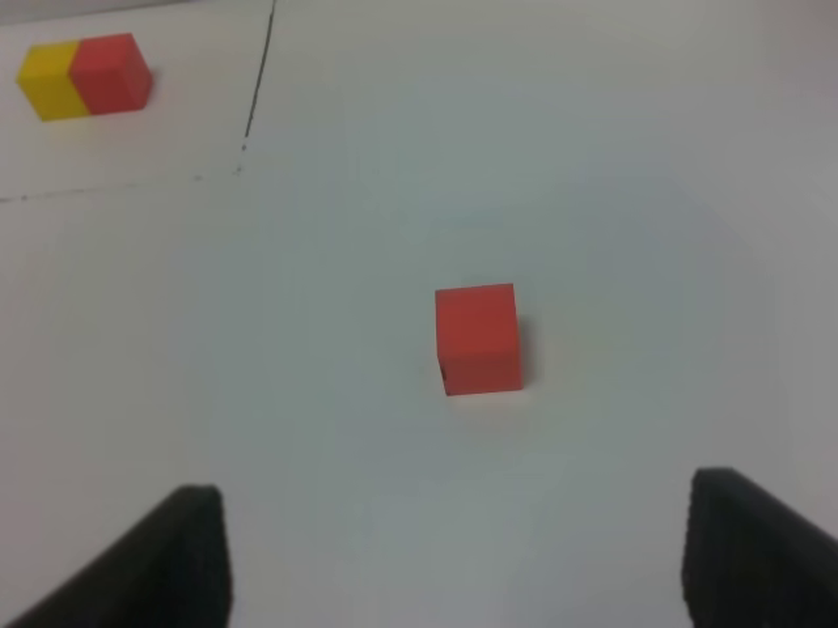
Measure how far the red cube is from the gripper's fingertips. I'd put it at 25.0 centimetres.
